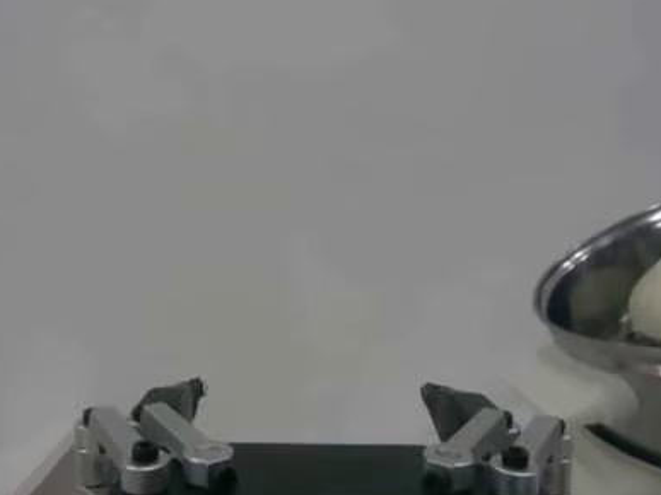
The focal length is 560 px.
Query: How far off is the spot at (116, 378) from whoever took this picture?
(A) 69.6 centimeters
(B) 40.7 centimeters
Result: (A)
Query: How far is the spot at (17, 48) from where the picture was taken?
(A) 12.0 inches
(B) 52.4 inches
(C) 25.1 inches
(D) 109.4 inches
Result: (C)
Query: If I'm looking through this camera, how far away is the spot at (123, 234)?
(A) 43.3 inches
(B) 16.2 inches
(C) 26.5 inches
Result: (C)
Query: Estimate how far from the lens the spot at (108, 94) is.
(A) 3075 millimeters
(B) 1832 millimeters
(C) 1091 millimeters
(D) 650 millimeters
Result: (D)
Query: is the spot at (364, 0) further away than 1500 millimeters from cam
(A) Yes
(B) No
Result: (B)
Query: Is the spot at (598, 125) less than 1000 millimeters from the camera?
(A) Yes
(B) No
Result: (A)
